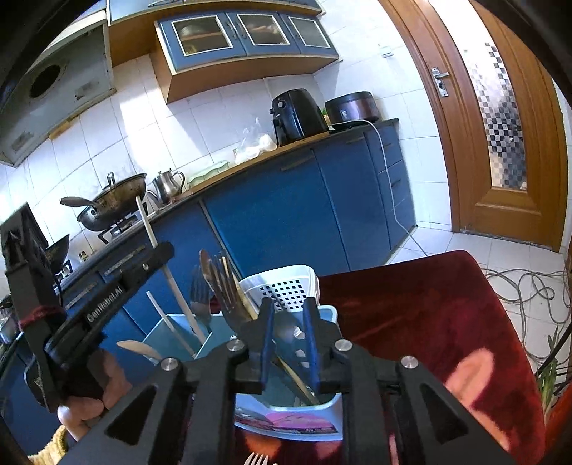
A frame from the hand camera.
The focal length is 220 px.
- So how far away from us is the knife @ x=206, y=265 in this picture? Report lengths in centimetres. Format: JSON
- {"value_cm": 15.1}
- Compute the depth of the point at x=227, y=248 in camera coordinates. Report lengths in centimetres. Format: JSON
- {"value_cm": 66.9}
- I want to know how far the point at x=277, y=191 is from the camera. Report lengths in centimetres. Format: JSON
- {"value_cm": 73.4}
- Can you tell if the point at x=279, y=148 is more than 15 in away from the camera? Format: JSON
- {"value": true}
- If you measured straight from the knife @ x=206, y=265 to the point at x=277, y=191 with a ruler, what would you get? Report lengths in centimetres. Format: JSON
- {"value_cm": 61.9}
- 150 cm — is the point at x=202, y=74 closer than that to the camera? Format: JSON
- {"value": true}
